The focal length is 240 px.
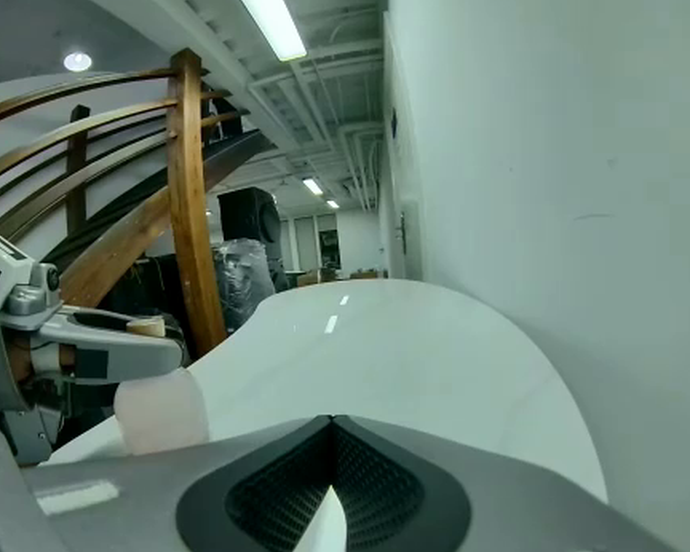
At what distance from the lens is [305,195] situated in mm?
3329

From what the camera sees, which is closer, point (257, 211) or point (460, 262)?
point (460, 262)

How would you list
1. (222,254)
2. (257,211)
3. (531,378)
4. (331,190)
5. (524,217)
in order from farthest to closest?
(331,190), (257,211), (222,254), (524,217), (531,378)

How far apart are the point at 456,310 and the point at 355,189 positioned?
3.213 m

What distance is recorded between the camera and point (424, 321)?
431 mm

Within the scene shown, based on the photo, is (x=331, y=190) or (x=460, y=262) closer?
(x=460, y=262)

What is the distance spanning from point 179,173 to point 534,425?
1562mm

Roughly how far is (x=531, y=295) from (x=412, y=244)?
1100 millimetres

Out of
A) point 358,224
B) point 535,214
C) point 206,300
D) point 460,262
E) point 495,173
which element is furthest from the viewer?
point 358,224

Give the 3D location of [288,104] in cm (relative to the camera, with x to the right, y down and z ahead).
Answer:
(-53.9, -170.4, 214.8)

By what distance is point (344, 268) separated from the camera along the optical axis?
396.4 cm

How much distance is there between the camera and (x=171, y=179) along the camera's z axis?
44.22 inches

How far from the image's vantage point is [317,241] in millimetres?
3805

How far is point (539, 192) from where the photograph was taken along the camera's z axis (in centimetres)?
27.9

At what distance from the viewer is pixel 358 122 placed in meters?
2.335

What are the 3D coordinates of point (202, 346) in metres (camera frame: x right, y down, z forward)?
(-0.821, 0.393, 1.226)

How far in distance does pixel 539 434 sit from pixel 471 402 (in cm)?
6.8

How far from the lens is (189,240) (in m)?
1.150

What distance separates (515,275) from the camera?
36.1cm

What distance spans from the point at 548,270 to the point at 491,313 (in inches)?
6.43

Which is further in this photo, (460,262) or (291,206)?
(291,206)

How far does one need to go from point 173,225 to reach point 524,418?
5.005 ft

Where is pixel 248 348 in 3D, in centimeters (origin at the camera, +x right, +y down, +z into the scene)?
(-17.2, 12.7, 39.9)
